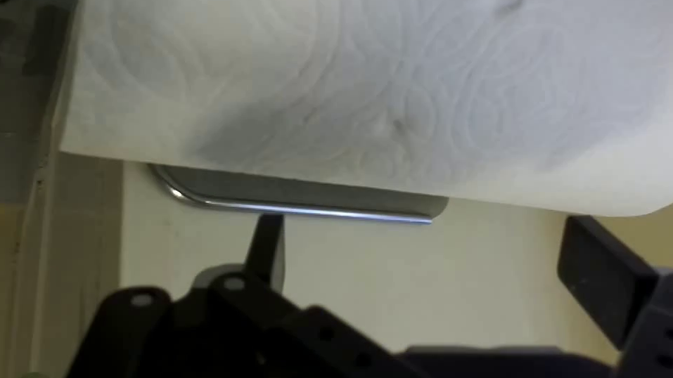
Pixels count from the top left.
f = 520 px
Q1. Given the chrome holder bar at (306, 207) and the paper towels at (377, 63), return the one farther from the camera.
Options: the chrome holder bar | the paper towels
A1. the chrome holder bar

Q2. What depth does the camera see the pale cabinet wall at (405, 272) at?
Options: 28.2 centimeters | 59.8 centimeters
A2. 28.2 centimeters

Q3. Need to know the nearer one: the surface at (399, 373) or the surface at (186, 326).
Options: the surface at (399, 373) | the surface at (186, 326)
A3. the surface at (399, 373)

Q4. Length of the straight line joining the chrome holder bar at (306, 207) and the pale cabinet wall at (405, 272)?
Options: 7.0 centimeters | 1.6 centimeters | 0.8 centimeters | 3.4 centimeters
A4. 7.0 centimeters

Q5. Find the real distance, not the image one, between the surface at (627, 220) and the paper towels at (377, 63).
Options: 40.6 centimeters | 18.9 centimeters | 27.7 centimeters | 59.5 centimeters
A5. 27.7 centimeters

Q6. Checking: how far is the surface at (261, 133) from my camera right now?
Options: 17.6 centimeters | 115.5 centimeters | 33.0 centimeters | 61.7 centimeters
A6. 17.6 centimeters

